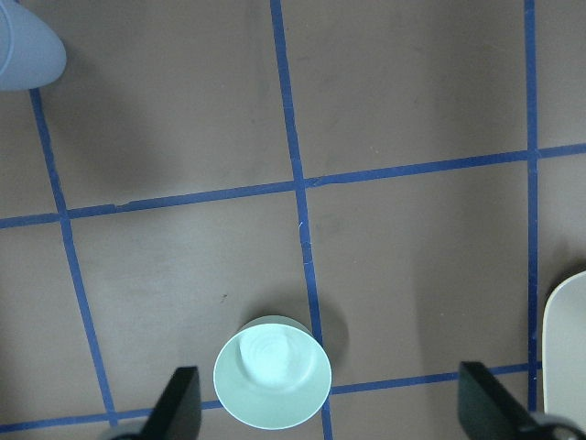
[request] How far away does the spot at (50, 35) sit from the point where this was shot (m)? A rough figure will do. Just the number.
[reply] 0.38
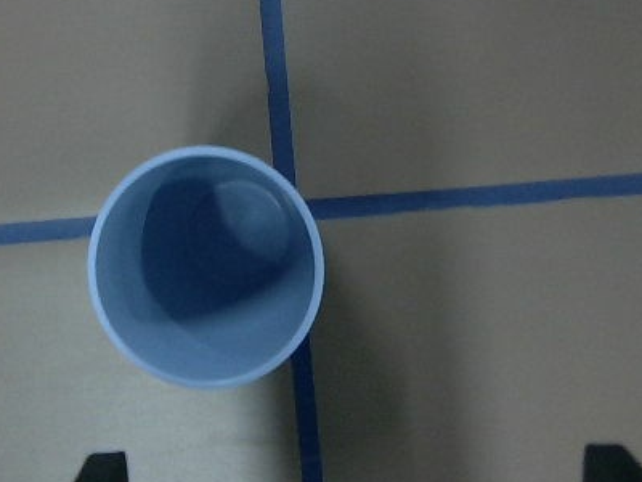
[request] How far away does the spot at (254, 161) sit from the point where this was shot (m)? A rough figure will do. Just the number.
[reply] 0.23
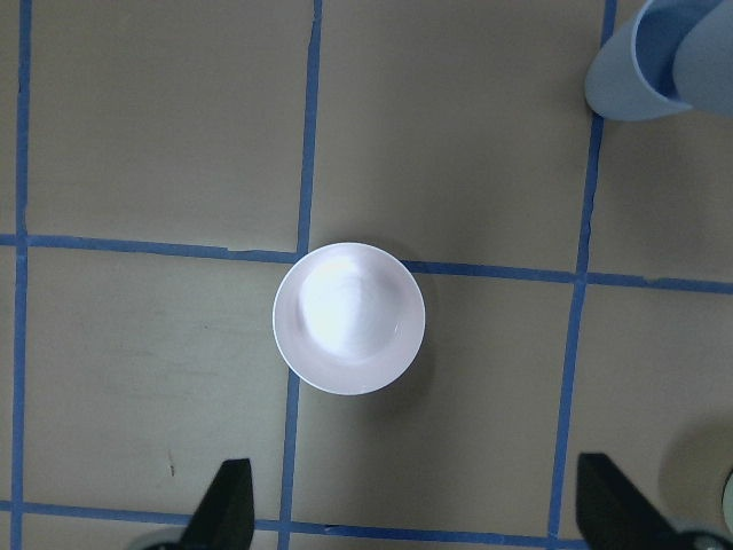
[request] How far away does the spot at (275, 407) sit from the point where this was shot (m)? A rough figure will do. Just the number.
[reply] 0.47
